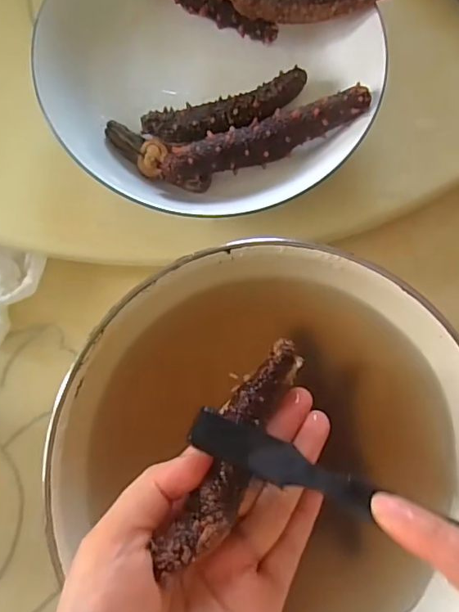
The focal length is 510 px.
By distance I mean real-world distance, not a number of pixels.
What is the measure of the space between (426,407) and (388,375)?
25mm

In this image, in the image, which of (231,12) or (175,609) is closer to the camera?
(175,609)

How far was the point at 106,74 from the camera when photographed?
0.280m

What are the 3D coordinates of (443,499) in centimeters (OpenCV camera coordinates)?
(10.8, 9.7, 26.2)

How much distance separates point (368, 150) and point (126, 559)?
24.3 centimetres

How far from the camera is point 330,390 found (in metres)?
0.295

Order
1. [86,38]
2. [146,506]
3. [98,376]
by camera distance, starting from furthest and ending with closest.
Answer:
1. [86,38]
2. [98,376]
3. [146,506]

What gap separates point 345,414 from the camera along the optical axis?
29.2cm

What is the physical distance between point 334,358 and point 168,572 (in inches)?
5.71

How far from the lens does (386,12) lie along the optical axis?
29.5 cm

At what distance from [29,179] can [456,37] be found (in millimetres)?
271

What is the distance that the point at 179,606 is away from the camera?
21.5cm

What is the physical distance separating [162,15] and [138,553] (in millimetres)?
279

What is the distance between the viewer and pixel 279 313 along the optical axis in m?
0.295

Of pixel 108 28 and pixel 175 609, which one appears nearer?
pixel 175 609

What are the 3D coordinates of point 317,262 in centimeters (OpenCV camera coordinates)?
(4.4, -2.2, 25.1)

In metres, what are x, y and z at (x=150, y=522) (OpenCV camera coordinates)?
(-0.031, 0.086, 0.211)

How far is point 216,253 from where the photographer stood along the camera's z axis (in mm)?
248

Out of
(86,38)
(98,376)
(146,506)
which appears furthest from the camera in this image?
(86,38)

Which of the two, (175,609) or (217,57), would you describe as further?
(217,57)

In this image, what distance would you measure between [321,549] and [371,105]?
0.234 meters

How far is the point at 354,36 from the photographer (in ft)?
0.900

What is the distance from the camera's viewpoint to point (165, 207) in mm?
252
